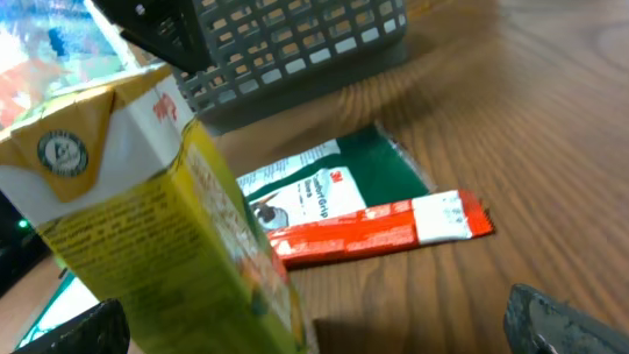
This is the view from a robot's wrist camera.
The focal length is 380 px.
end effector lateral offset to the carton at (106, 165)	Left by 0.04 meters
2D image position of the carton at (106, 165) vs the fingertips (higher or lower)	Higher
